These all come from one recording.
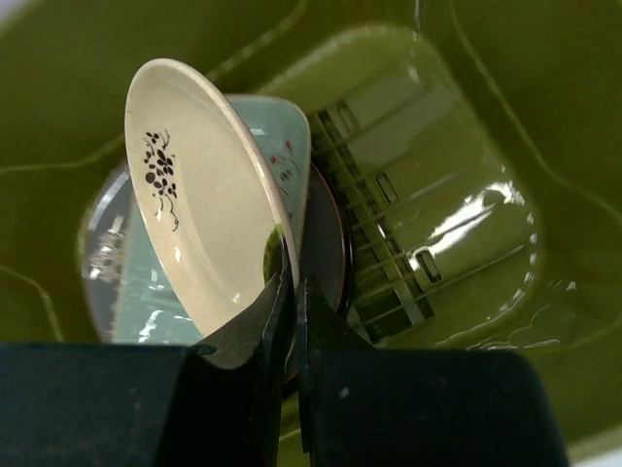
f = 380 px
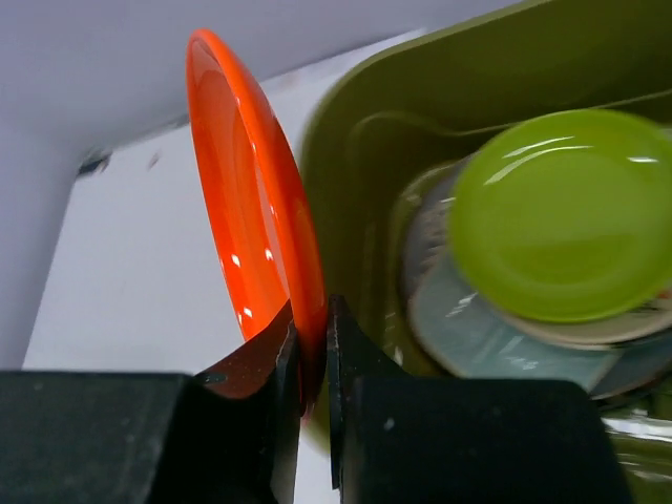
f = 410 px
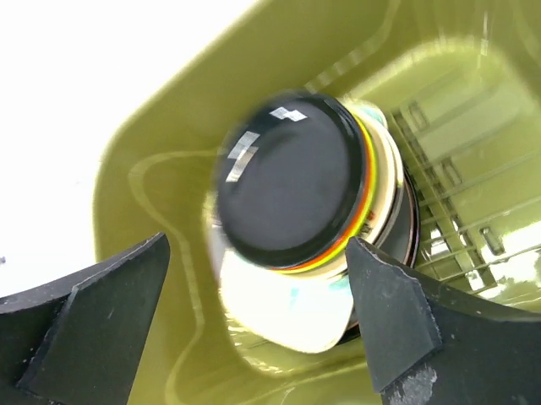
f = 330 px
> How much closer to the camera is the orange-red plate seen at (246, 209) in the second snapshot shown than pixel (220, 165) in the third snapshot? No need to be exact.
10 centimeters.
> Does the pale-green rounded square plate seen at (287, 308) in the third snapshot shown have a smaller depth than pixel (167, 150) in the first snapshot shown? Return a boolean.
False
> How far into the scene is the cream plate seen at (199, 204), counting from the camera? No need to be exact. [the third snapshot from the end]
Approximately 20 centimeters.
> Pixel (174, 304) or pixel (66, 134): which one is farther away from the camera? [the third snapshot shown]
Pixel (66, 134).
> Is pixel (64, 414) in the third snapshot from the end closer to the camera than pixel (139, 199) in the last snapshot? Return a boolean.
True
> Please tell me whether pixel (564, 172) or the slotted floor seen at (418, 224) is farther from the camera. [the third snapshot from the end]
The slotted floor seen at (418, 224).
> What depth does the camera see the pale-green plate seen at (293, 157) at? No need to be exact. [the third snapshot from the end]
Approximately 22 centimeters.
